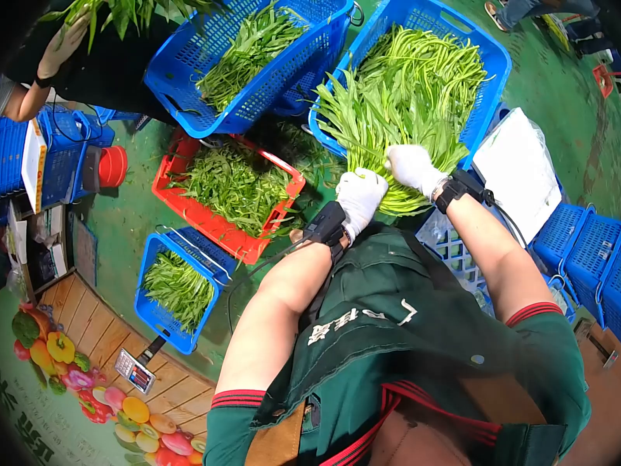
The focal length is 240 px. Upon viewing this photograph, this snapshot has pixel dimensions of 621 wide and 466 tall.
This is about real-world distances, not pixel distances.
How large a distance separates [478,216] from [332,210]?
222mm

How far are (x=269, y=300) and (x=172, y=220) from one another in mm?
1383

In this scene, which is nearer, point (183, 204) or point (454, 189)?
point (454, 189)

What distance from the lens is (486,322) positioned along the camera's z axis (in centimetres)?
16.0

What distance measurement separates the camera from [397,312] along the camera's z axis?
0.200m

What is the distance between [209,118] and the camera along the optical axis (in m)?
0.700

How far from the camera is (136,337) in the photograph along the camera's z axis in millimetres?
1783

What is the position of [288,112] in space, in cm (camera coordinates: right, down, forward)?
(-8.8, -44.9, 80.9)

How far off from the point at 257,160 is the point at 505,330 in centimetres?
101.7

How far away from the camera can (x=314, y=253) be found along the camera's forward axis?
1.102ft

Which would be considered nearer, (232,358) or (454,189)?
(232,358)

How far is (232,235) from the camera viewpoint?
1056 millimetres

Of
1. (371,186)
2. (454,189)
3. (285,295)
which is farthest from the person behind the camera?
(371,186)

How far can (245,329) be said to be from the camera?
0.775 feet

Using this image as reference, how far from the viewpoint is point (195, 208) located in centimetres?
103.9

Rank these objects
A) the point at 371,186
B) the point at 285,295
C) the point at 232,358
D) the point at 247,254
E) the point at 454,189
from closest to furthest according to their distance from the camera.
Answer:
the point at 232,358, the point at 285,295, the point at 454,189, the point at 371,186, the point at 247,254

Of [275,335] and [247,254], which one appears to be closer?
[275,335]

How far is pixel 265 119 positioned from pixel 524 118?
126.8 centimetres

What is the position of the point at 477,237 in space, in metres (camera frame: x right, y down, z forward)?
(0.242, 0.005, 0.287)

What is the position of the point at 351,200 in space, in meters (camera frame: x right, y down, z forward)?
(0.070, -0.056, 0.407)

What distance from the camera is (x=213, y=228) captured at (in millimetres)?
1007

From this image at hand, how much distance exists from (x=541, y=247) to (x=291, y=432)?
4.603 feet

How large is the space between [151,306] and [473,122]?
179.1 cm
